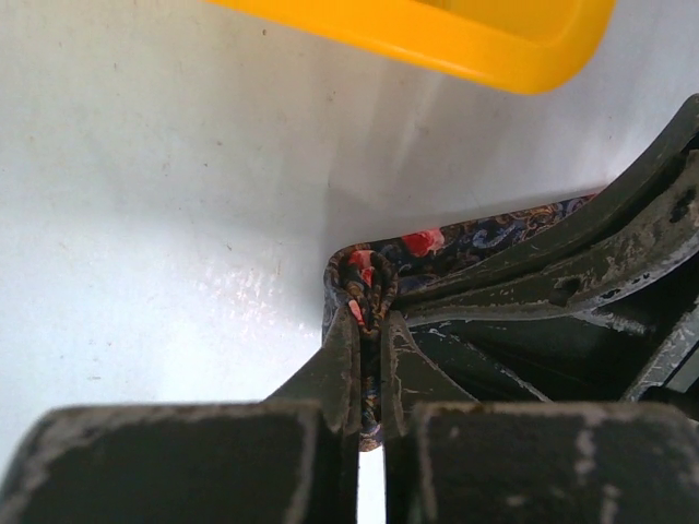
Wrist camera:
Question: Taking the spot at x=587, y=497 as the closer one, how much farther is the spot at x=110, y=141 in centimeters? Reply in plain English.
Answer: by 11.9 cm

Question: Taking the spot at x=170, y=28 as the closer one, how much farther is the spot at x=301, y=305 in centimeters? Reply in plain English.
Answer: by 4.7 cm

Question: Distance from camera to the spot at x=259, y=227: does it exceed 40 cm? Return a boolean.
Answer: False

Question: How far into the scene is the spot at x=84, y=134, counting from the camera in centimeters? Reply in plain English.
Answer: It's roughly 14.6 cm from the lens.

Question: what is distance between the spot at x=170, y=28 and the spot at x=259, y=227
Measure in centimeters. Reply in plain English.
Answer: I'd say 6.7 cm.

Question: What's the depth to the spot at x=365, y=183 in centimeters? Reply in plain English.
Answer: About 17.5 cm from the camera.

